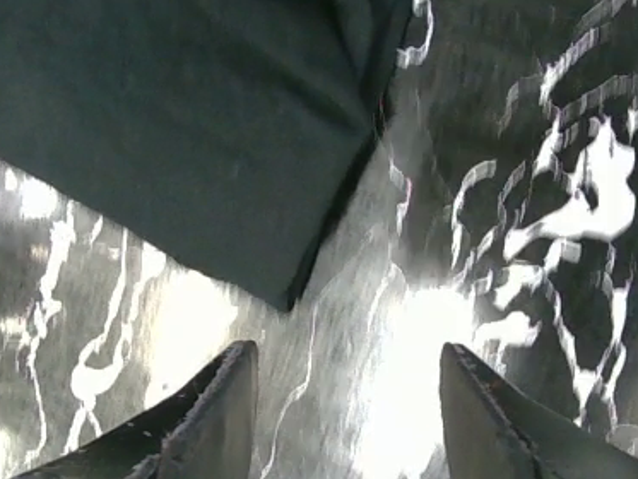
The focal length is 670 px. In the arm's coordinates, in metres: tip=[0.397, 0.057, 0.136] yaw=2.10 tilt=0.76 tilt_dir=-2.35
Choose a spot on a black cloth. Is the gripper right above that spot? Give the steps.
Black cloth: pixel (163, 31)
Where the gripper would land: (424, 276)
Gap right in the image ~ -0.092 m
Gap up in the image ~ 0.093 m
Image right, in the arm's axes = (cos(yaw), sin(yaw)) = (cos(2.10), sin(2.10)) = (-0.505, 0.863)
Image up, in the arm's axes = (-sin(yaw), cos(yaw)) = (-0.863, -0.505)
Move = gap right * image right + gap up * image up = -0.092 * (-0.505, 0.863) + 0.093 * (-0.863, -0.505) = (-0.034, -0.126) m
Target = tip + move = (0.397, 0.057) + (-0.034, -0.126) = (0.363, -0.069) m
Distance to move = sqrt((-0.034)**2 + (-0.126)**2) = 0.131 m
Lined up (within 0.02 m)? 0.131 >= 0.02, so no
